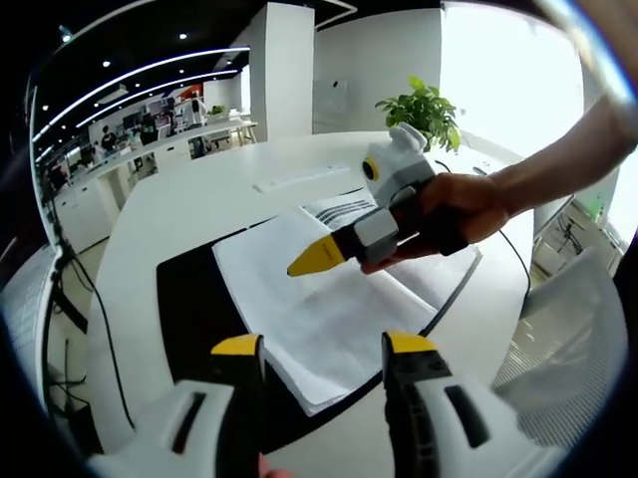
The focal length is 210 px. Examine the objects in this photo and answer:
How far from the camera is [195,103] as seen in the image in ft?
9.991

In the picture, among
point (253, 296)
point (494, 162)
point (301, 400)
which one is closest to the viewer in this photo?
point (301, 400)

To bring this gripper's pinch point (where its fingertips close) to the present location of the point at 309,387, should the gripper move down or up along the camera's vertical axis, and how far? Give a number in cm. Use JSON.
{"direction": "down", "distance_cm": 7.9}

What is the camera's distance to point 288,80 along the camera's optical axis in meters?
2.186

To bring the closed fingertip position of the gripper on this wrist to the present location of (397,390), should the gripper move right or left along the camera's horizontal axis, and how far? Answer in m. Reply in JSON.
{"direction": "right", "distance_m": 0.024}

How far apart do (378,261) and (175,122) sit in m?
5.152

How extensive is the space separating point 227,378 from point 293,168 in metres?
0.614

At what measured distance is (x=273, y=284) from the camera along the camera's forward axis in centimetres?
26.0

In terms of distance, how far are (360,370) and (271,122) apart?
2.921 m

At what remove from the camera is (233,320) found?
21.6cm

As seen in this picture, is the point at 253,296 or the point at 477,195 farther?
the point at 253,296

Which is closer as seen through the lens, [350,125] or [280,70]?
[280,70]

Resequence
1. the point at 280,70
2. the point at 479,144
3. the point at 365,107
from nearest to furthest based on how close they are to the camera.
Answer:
1. the point at 479,144
2. the point at 280,70
3. the point at 365,107

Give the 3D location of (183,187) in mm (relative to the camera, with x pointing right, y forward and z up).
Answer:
(-431, 538, 159)

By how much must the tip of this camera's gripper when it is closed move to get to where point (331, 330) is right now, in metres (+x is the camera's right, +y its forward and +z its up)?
(0.006, 0.094, -0.039)

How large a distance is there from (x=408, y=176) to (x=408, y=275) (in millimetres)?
141

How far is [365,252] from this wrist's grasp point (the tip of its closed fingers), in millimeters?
92

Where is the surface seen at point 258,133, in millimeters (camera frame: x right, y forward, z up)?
(-919, 2667, 1514)

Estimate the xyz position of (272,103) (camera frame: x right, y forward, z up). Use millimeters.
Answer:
(-651, 2283, 1778)

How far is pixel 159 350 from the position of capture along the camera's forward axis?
0.167 m

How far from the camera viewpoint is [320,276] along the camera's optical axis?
27.0 centimetres

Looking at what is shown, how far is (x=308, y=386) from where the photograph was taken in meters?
0.159

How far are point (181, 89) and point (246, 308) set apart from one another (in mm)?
7544

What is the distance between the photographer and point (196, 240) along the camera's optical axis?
332mm

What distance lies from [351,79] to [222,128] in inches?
78.51

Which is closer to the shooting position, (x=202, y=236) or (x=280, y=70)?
(x=202, y=236)

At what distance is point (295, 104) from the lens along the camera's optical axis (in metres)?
2.475
